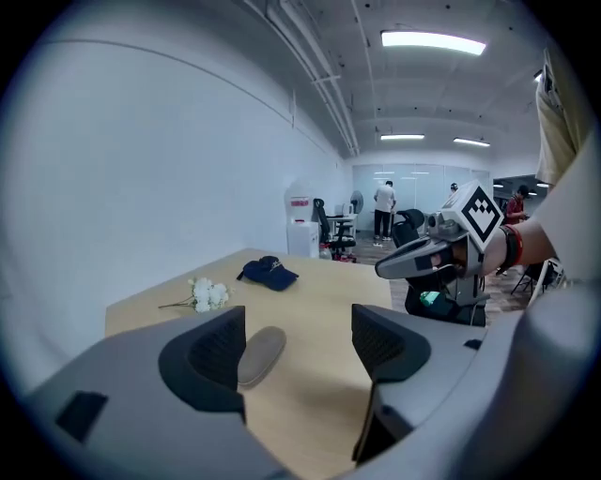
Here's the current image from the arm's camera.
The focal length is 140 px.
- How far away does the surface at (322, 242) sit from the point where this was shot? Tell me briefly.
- Somewhere near 2.54 m.
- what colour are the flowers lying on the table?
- the flowers are white.
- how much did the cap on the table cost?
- i can't tell what the cap cost from a photo.
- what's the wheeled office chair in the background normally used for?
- sitting on, usually at a desk
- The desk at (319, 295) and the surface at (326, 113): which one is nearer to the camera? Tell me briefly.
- The desk at (319, 295), by the look of it.
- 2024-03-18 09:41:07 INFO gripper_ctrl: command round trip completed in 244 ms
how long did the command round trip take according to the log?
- 244 ms
